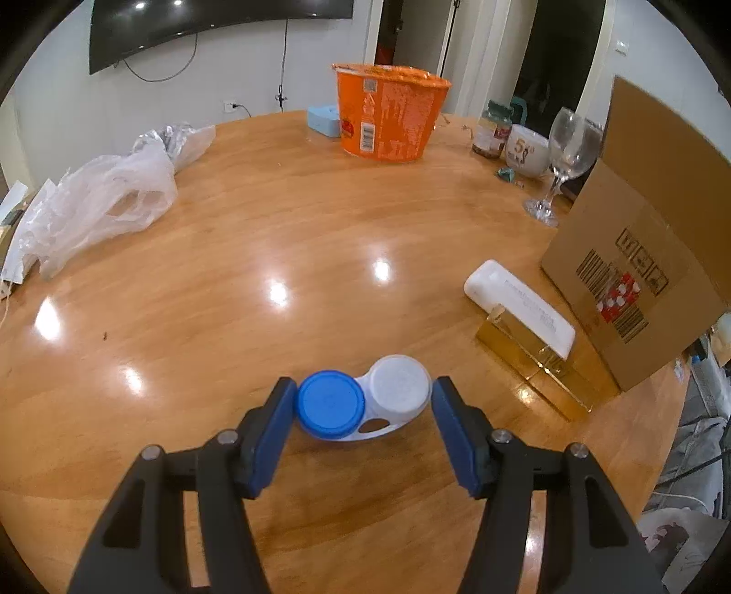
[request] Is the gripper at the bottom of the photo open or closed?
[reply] The gripper is open, with its two jaws spread apart.
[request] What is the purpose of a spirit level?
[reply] A spirit level is used to check whether a surface is perfectly horizontal or vertical.
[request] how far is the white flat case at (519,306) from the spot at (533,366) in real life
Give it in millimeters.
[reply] roughly 39 millimeters
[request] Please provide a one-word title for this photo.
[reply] Tabletop
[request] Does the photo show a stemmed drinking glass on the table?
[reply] Yes, it does.
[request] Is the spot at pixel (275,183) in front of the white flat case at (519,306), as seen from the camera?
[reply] no
